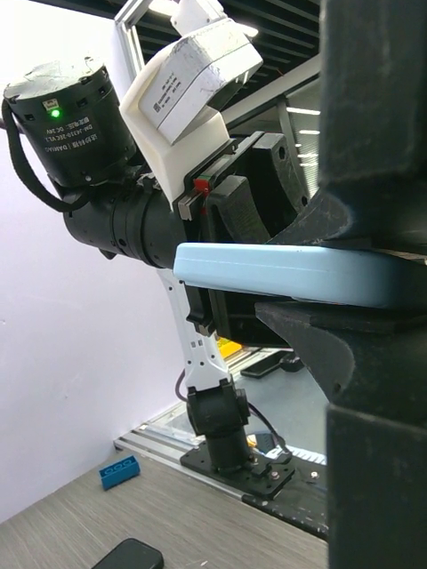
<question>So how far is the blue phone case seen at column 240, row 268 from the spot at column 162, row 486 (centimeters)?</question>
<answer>60.6 cm</answer>
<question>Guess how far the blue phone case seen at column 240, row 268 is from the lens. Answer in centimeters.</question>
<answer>10.1 cm</answer>
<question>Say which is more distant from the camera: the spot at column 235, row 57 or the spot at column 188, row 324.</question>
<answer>the spot at column 188, row 324</answer>
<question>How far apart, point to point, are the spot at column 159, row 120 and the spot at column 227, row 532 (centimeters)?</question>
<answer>48.8 cm</answer>
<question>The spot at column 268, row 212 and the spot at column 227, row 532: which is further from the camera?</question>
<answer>the spot at column 227, row 532</answer>
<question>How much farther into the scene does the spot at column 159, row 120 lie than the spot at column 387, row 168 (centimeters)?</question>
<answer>13.8 cm</answer>
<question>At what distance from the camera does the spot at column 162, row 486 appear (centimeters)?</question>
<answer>60.7 cm</answer>
